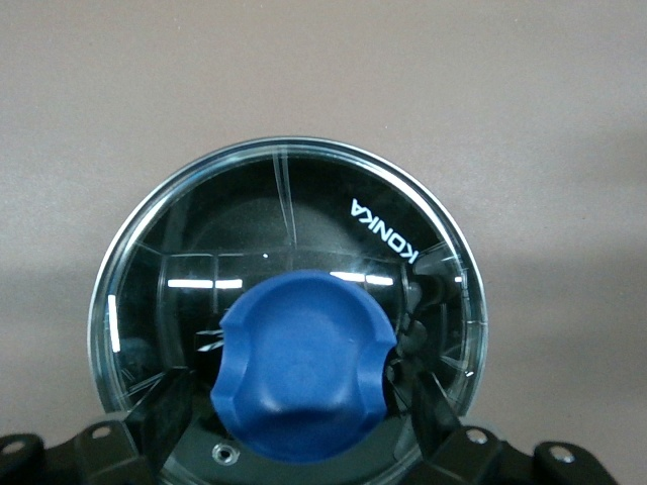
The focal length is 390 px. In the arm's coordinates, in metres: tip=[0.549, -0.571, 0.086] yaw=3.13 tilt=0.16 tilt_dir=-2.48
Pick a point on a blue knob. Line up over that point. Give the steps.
Blue knob: pixel (303, 373)
Going straight down, the gripper lands at: (302, 394)
Offset right in the image ≈ -0.001 m
Offset up in the image ≈ 0.021 m
Image right, in the arm's axes = (cos(yaw), sin(yaw)) = (cos(3.13), sin(3.13)) = (-1.000, 0.012)
Image up, in the arm's axes = (-sin(yaw), cos(yaw)) = (-0.012, -1.000)
Move = offset right * image right + offset up * image up = -0.001 * (-1.000, 0.012) + 0.021 * (-0.012, -1.000) = (0.001, -0.021) m
New position = tip + move = (0.549, -0.571) + (0.001, -0.021) = (0.550, -0.592) m
Distance to move = sqrt(0.001^2 + (-0.021)^2) = 0.021 m
Lined up before the move (within 0.02 m)? 0.021 >= 0.02, so no
